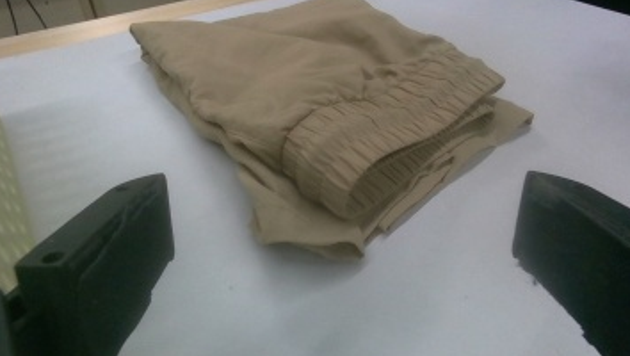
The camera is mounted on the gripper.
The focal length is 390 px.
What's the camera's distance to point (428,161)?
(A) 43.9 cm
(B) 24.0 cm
B
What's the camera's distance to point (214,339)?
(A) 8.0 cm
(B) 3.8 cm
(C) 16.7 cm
C
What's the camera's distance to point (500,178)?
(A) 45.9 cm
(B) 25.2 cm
B
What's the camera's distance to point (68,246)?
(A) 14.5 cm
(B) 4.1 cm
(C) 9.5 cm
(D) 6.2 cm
D
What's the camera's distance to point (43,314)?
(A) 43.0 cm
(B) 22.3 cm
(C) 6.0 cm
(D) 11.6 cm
C
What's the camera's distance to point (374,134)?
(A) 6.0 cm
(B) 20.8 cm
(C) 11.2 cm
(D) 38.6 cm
B
